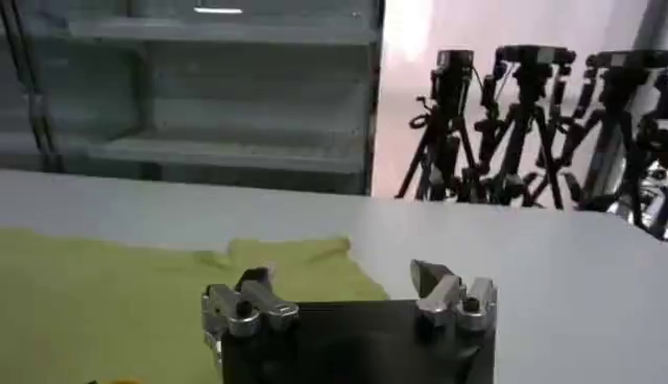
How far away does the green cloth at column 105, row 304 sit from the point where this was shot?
32.6 cm
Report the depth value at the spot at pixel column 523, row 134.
114.0 cm
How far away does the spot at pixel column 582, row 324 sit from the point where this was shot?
32.4 cm
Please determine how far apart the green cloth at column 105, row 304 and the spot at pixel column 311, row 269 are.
20.3 cm
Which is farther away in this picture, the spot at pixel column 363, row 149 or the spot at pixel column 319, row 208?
the spot at pixel column 363, row 149
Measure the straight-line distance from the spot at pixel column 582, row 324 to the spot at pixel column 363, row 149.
93.2 cm
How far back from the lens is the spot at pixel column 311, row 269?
39.2 cm
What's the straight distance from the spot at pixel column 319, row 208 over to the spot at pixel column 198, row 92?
107.9 cm
